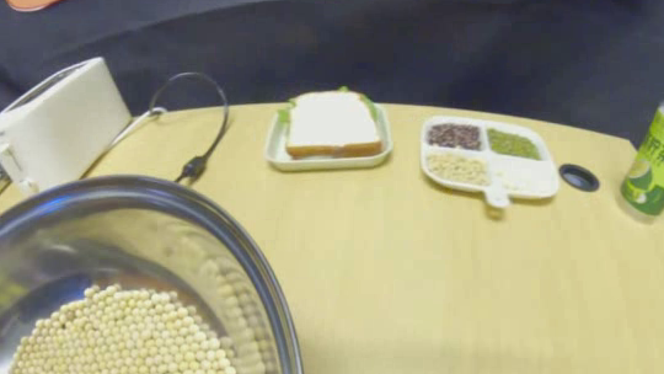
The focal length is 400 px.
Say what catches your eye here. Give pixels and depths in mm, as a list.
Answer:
- sandwich plate (331,126): 493 mm
- pot (102,252): 215 mm
- wooden table (533,340): 267 mm
- divided tray (488,153): 463 mm

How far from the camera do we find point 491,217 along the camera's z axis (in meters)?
0.392

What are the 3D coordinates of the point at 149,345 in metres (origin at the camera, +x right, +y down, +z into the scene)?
(-0.108, 0.096, 0.194)

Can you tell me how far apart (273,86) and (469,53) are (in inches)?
13.95

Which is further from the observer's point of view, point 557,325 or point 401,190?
point 401,190

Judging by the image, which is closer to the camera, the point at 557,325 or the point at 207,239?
the point at 207,239

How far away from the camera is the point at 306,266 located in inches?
13.97

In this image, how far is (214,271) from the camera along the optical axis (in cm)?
18.4

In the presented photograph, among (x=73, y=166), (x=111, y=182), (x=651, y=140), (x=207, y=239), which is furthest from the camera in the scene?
(x=73, y=166)

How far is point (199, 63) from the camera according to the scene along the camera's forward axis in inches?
27.54

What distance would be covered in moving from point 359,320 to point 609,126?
26.76 inches

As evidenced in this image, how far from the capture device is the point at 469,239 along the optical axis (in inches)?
14.51

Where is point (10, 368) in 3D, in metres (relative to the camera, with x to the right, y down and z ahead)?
(-0.225, 0.115, 0.176)

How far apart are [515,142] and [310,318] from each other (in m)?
0.375

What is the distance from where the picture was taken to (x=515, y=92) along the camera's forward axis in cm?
66.1

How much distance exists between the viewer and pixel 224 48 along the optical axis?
67.9 cm

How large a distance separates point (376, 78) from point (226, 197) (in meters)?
0.397

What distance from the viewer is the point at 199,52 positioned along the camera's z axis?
0.684 metres
